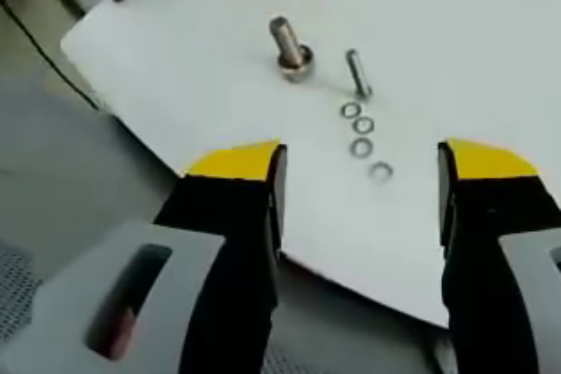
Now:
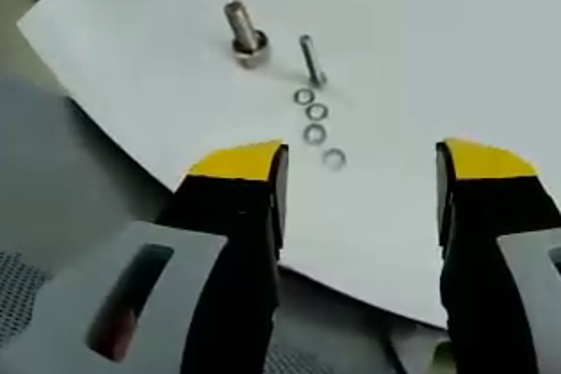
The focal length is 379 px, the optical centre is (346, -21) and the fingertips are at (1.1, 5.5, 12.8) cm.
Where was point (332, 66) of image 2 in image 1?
[377, 80]
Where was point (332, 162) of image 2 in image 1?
[379, 176]
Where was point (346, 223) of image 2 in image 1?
[390, 235]
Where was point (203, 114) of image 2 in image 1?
[249, 130]
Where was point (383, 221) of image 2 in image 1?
[427, 233]
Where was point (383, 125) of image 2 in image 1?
[430, 137]
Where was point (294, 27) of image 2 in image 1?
[340, 41]
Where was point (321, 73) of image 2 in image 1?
[367, 87]
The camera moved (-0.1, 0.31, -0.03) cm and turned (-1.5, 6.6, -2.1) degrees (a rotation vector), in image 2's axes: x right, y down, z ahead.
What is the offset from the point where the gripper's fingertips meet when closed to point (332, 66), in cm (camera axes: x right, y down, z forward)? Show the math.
Match in image 1: (377, 80)
Lens distortion: small
Without the rotation = (377, 80) rotated by (1.5, -6.6, 2.1) degrees = (330, 69)
Disparity in y = 69 - 66 = 3 px, too small to triangulate
Depth by eye ≈ 34.3 cm
Right of the camera ≈ -1.3 cm
Down from the camera ≈ 8.1 cm
From the fingertips = (right, down, depth) - fingertips = (-1.3, 8.1, 34.3) - (1.1, 5.5, 12.8) = (-2.4, 2.6, 21.5) cm
Between the fingers? no
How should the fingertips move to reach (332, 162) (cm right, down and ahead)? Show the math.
Match in image 1: (379, 176)
Lens distortion: too large to triangulate
Depth by eye ≈ 26.7 cm
Right of the camera ≈ -1.1 cm
Down from the camera ≈ 14.2 cm
From the fingertips = (right, down, depth) - fingertips = (-1.1, 14.2, 26.7) - (1.1, 5.5, 12.8) = (-2.2, 8.7, 13.9) cm
Between the fingers? no
